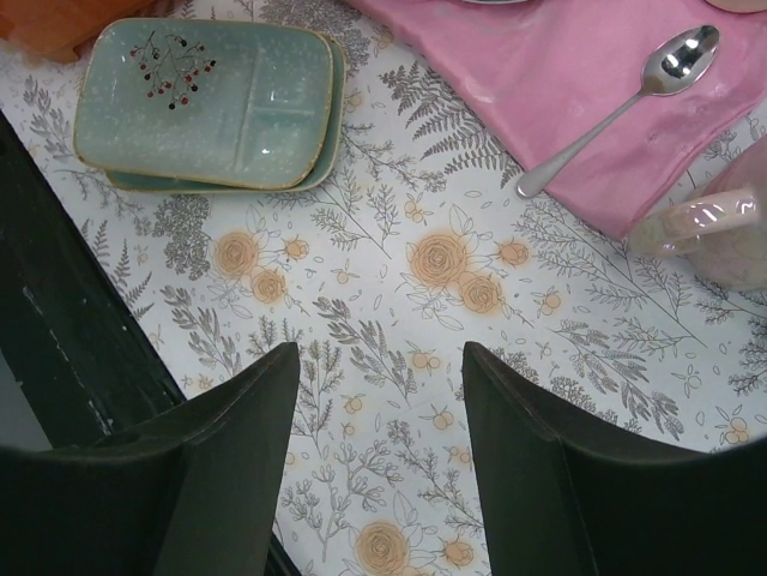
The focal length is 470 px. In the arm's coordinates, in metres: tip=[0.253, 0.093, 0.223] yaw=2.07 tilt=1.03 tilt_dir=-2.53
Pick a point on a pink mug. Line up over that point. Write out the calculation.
Pink mug: at (717, 228)
Going straight down, the gripper lands at: (437, 360)
Gap right in the picture ~ 0.153 m
Gap up in the picture ~ 0.065 m
Picture right, in the arm's axes = (cos(yaw), sin(yaw)) = (cos(2.07), sin(2.07)) = (-0.479, 0.878)
Picture up, in the arm's axes = (-sin(yaw), cos(yaw)) = (-0.878, -0.479)
Move = gap right * picture right + gap up * picture up = 0.153 * (-0.479, 0.878) + 0.065 * (-0.878, -0.479) = (-0.130, 0.103) m
Goal = tip + move = (0.253, 0.093) + (-0.130, 0.103) = (0.123, 0.196) m
Distance to move = sqrt((-0.130)**2 + 0.103**2) = 0.166 m
Lined up already (within 0.02 m)? 0.166 >= 0.02, so no
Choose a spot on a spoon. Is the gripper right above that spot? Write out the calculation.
Spoon: at (675, 66)
Going straight down, the gripper lands at: (437, 360)
Gap right in the picture ~ 0.171 m
Gap up in the picture ~ 0.199 m
Picture right, in the arm's axes = (cos(yaw), sin(yaw)) = (cos(2.07), sin(2.07)) = (-0.479, 0.878)
Picture up, in the arm's axes = (-sin(yaw), cos(yaw)) = (-0.878, -0.479)
Move = gap right * picture right + gap up * picture up = 0.171 * (-0.479, 0.878) + 0.199 * (-0.878, -0.479) = (-0.257, 0.055) m
Goal = tip + move = (0.253, 0.093) + (-0.257, 0.055) = (-0.004, 0.148) m
Distance to move = sqrt((-0.257)**2 + 0.055**2) = 0.263 m
Lined up (within 0.02 m)? 0.263 >= 0.02, so no
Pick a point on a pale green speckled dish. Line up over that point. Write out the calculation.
Pale green speckled dish: at (204, 101)
Going straight down, the gripper lands at: (437, 360)
Gap right in the picture ~ -0.188 m
Gap up in the picture ~ 0.215 m
Picture right, in the arm's axes = (cos(yaw), sin(yaw)) = (cos(2.07), sin(2.07)) = (-0.479, 0.878)
Picture up, in the arm's axes = (-sin(yaw), cos(yaw)) = (-0.878, -0.479)
Move = gap right * picture right + gap up * picture up = -0.188 * (-0.479, 0.878) + 0.215 * (-0.878, -0.479) = (-0.099, -0.268) m
Goal = tip + move = (0.253, 0.093) + (-0.099, -0.268) = (0.154, -0.175) m
Distance to move = sqrt((-0.099)**2 + (-0.268)**2) = 0.286 m
Lined up already (within 0.02 m)? 0.286 >= 0.02, so no
